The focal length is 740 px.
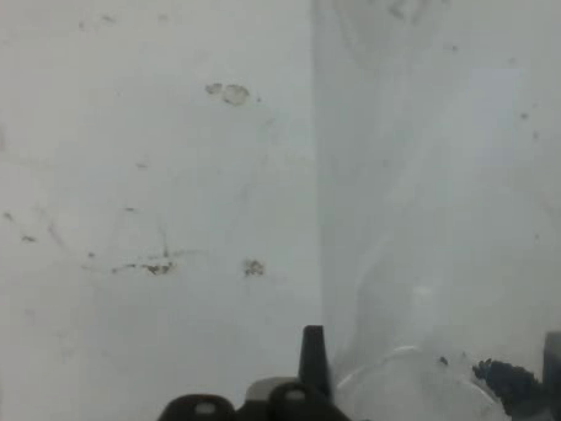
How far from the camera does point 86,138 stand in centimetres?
32.3

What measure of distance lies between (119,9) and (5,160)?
0.342 ft

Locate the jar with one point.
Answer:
(475, 177)

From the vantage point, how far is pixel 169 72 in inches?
13.63

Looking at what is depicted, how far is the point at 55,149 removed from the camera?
1.049 feet

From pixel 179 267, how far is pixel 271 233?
3.7 cm

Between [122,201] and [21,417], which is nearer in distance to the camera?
[21,417]

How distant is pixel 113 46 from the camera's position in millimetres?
359

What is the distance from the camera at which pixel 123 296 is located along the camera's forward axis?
273mm

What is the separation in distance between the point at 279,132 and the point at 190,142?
3.8cm

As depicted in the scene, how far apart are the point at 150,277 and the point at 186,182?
4.6 cm

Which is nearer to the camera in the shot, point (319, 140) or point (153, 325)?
point (153, 325)

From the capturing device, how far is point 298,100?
0.331 meters

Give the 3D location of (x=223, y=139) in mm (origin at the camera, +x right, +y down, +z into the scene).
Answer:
(-24, -30, 318)

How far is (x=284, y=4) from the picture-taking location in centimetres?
37.2

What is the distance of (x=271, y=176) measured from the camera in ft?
0.997

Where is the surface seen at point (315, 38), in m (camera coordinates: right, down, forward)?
(0.016, -0.079, 0.345)
